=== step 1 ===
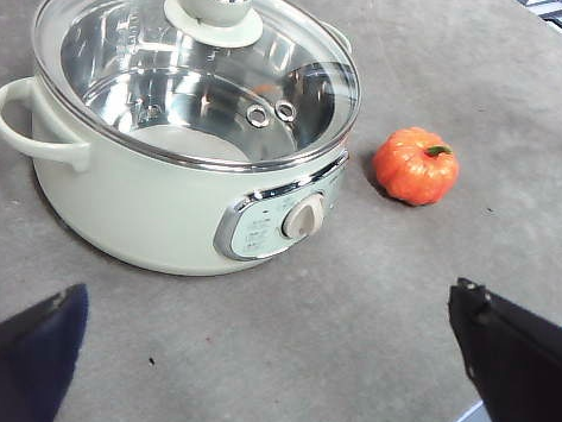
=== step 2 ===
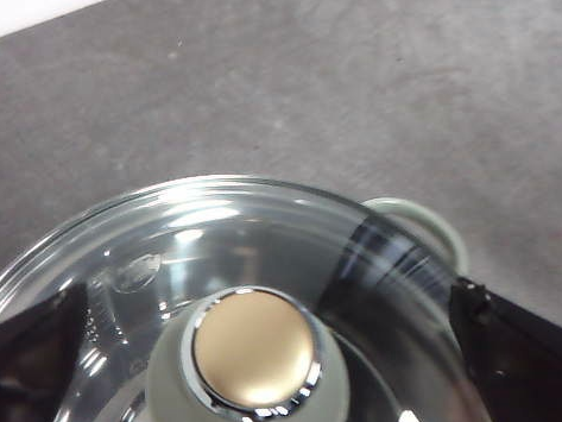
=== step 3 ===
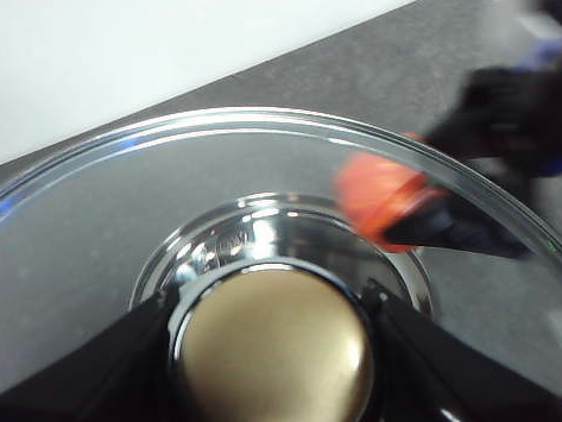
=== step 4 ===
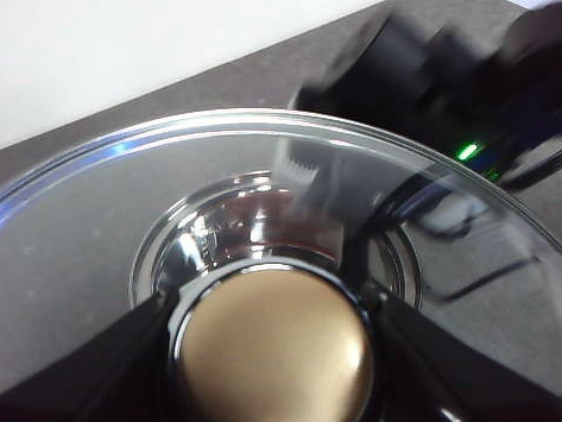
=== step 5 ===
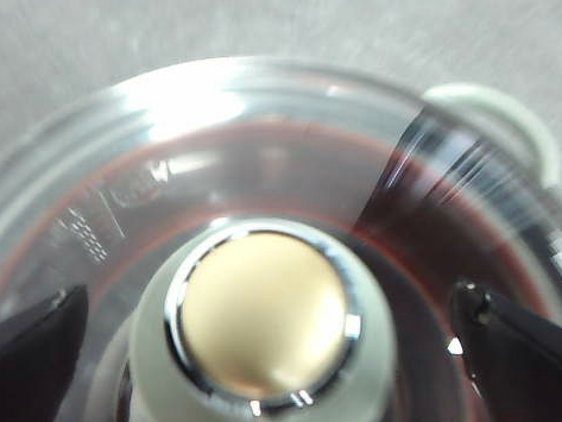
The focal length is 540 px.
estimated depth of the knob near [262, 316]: 128 mm.
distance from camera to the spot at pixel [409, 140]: 223 mm.
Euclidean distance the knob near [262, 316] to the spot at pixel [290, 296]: 8 mm.
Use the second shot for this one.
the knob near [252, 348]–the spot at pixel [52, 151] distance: 360 mm.
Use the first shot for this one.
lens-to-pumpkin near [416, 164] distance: 521 mm.
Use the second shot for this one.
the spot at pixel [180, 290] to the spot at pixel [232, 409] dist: 115 mm.
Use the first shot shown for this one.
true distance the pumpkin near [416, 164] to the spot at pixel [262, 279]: 192 mm.
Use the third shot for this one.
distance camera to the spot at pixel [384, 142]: 200 mm.
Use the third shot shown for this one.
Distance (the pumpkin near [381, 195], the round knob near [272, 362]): 117 mm.
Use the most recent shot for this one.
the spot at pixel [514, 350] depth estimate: 108 mm.
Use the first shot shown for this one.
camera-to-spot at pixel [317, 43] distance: 457 mm.
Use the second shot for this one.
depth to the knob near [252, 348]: 178 mm.
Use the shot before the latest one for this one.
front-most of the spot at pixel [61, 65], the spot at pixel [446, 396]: The spot at pixel [446, 396].
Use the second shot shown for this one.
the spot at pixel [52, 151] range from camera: 468 mm.
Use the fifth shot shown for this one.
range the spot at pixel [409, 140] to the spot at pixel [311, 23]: 232 mm.
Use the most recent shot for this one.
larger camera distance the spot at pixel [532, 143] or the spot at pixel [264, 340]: The spot at pixel [532, 143].
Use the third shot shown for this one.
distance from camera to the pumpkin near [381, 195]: 206 mm.
